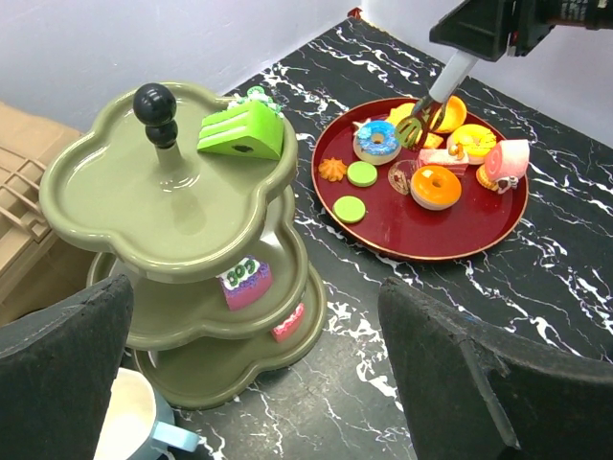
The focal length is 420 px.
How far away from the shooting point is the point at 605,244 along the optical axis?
58.9 cm

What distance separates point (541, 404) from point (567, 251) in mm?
599

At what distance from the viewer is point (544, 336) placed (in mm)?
518

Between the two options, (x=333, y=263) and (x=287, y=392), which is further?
(x=333, y=263)

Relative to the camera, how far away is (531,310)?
0.535 meters

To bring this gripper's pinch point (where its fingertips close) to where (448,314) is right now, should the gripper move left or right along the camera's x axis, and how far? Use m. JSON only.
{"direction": "right", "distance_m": 0.054}

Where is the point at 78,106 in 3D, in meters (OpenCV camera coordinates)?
(-0.340, -0.184, 0.582)

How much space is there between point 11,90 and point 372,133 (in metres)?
0.508

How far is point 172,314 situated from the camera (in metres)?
0.370

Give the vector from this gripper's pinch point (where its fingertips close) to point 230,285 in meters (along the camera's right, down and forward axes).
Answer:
(-0.048, 0.029, 0.211)

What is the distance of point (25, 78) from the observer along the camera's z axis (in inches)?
20.03

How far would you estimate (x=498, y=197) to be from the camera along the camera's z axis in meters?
0.623

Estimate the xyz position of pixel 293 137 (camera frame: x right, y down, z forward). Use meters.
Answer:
(-0.011, -0.075, 0.336)

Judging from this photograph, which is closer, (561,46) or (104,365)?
(104,365)

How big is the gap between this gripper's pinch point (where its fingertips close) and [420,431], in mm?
69

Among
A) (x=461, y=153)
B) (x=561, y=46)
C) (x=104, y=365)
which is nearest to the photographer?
(x=104, y=365)

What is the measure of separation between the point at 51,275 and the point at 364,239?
14.80 inches

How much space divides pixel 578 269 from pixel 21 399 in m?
0.636

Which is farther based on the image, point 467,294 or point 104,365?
point 467,294

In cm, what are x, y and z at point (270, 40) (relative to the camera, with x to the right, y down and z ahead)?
(-6.9, -35.3, 77.1)

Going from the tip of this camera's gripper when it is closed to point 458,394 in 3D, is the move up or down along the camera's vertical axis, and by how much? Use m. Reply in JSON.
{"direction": "down", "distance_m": 0.017}

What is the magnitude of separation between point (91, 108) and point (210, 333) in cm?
43.6

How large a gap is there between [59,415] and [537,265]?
59.7cm

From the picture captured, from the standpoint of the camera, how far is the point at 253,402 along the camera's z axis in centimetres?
46.2

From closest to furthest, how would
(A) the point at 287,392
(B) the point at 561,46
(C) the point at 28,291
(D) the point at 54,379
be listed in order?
(D) the point at 54,379 → (C) the point at 28,291 → (A) the point at 287,392 → (B) the point at 561,46

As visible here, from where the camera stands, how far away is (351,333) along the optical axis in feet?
1.676

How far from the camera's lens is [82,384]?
102 millimetres
